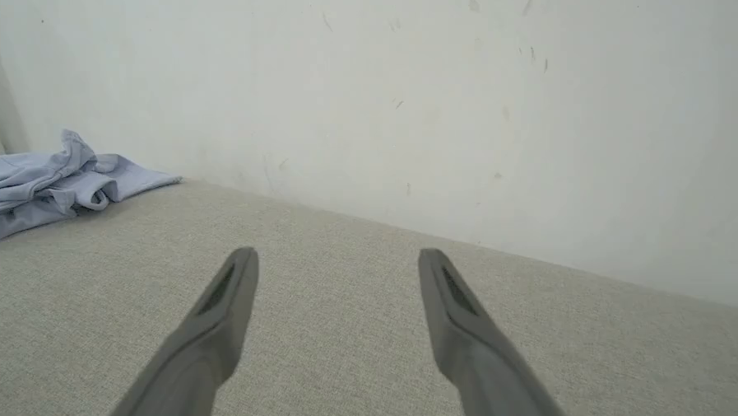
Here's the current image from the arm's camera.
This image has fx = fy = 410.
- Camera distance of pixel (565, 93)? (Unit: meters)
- 0.511 m from the camera.
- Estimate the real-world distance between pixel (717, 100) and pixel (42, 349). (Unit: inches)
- I'd say 27.2 in.
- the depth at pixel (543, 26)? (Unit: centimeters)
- It's about 48.9 cm away.
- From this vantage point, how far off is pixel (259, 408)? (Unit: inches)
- Maybe 9.9 in.
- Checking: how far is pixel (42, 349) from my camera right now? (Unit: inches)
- It's roughly 11.0 in from the lens.
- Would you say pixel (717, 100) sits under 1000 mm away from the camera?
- Yes
